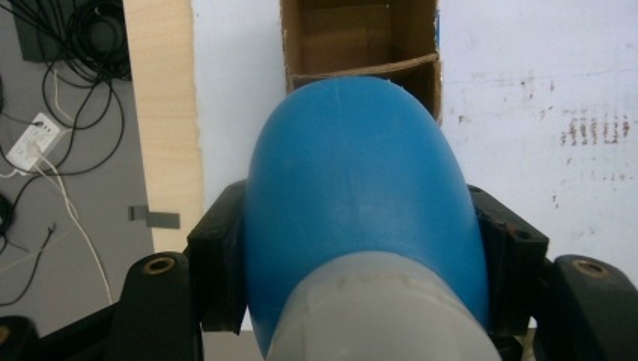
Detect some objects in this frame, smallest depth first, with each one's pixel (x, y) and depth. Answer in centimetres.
- cardboard box: [391, 39]; 34.9 cm
- white power strip: [42, 134]; 110.1 cm

